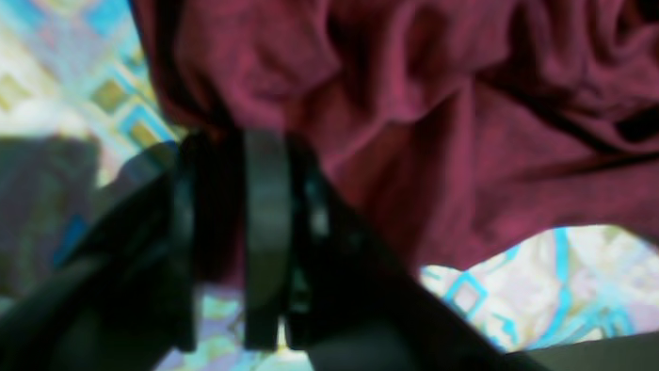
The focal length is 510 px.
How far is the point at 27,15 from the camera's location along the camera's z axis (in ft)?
0.35

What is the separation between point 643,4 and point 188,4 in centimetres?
13.1

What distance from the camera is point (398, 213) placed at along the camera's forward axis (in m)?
0.14

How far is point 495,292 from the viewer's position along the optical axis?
0.18 m

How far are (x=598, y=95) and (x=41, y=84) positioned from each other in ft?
0.48

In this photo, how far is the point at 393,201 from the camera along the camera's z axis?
139mm

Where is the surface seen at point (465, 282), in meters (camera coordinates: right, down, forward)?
(0.042, 0.032, 0.173)

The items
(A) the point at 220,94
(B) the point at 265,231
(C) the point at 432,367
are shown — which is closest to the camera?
(C) the point at 432,367

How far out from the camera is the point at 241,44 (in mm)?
114

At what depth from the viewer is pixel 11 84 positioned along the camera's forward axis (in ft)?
0.35

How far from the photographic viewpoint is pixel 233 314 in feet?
0.47

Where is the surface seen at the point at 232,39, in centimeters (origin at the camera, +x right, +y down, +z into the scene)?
(-2.2, -3.2, 11.1)

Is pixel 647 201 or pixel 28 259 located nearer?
pixel 28 259

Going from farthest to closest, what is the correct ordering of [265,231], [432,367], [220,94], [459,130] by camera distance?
[459,130] > [220,94] > [265,231] > [432,367]

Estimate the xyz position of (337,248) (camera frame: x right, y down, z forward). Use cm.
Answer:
(0.1, 1.0, 8.4)

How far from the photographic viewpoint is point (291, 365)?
6.09 inches

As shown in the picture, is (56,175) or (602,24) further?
(602,24)

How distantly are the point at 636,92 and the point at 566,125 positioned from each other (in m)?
0.02

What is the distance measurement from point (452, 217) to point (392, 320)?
2.90 inches

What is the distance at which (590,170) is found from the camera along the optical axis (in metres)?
0.16

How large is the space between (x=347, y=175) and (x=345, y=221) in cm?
4.8

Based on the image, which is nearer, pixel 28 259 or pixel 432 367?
pixel 432 367

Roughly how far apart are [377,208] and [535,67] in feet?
0.18
